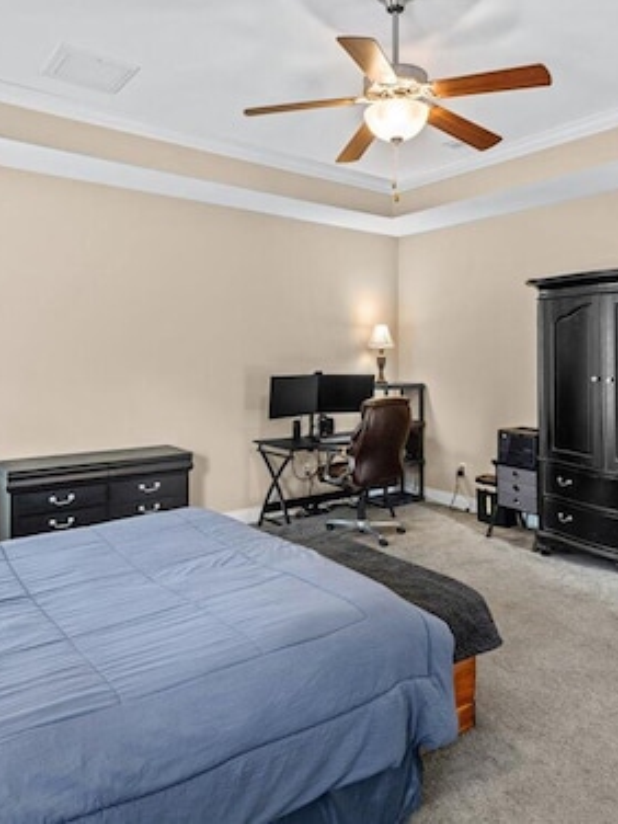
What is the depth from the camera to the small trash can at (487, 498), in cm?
539.1
